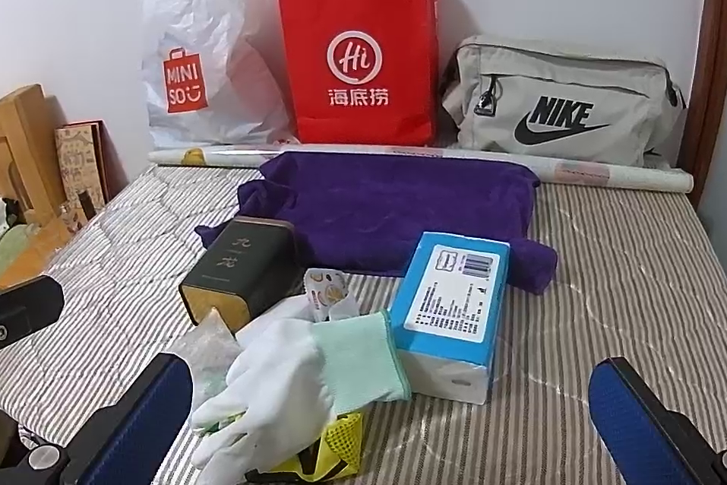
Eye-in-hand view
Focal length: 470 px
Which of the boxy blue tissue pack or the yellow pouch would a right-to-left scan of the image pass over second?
The yellow pouch

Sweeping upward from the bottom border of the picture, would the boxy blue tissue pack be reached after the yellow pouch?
Yes

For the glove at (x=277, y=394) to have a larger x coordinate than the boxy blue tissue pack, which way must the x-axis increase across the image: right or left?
Left

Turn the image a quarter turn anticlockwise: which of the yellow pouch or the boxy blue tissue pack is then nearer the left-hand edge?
The boxy blue tissue pack

